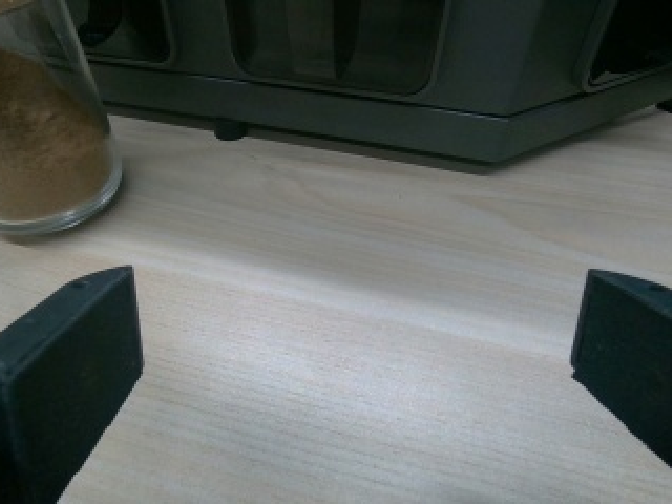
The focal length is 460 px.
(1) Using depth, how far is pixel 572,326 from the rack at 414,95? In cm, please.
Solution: 11 centimetres.
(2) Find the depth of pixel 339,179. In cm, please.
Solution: 22 centimetres.
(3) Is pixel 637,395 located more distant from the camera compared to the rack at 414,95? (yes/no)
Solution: No.
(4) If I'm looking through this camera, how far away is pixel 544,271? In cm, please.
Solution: 18 centimetres.
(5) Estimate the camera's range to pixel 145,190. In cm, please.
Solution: 21 centimetres.
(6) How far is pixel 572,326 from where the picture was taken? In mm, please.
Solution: 165 millimetres.
